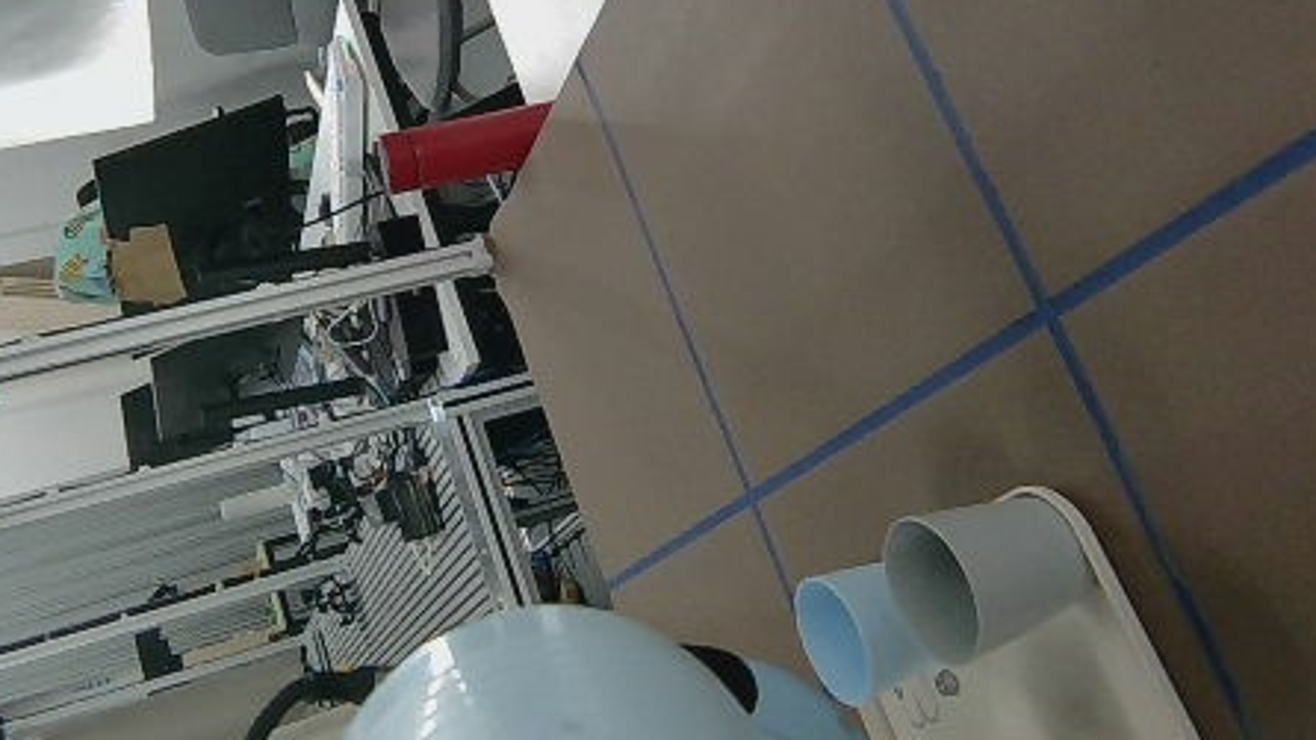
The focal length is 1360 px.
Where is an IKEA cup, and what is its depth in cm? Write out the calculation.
Pixel: (860, 644)
Edge pixels: (825, 576), (885, 688)
Span in the image = √((885 − 825)² + (688 − 576)²) = 127 px
Actual span ≈ 6.8 cm
Distance = focal length × actual span ÷ span in the image = 1360 × 6.8 ÷ 127 = 72.8 cm
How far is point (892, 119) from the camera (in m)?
0.78
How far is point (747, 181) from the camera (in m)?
0.95
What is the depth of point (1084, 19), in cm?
62.5
